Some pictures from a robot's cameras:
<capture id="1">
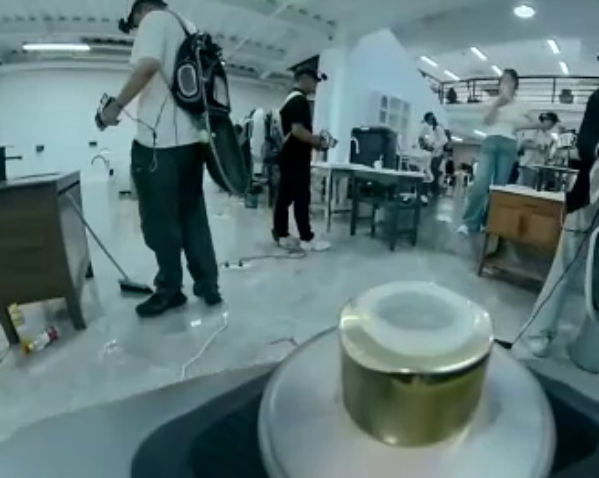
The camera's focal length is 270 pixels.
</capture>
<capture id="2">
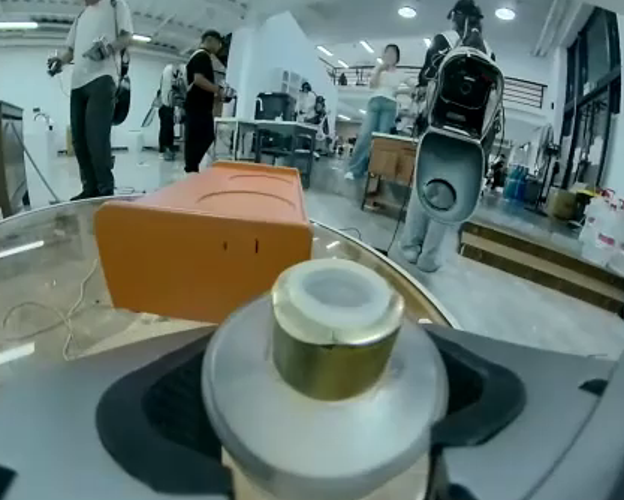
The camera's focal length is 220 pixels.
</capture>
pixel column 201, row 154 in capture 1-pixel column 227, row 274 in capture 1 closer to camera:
Pixel column 201, row 154 in capture 1.
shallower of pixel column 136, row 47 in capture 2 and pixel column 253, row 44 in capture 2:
Pixel column 253, row 44 in capture 2.
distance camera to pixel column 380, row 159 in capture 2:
1.96 metres.
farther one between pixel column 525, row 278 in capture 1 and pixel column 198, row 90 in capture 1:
Pixel column 525, row 278 in capture 1.
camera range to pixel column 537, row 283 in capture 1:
1.70 metres.
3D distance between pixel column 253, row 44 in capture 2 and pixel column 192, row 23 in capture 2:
2.04 metres.
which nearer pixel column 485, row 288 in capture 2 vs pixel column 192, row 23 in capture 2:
Pixel column 485, row 288 in capture 2.
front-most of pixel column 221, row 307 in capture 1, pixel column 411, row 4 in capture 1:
Pixel column 221, row 307 in capture 1.
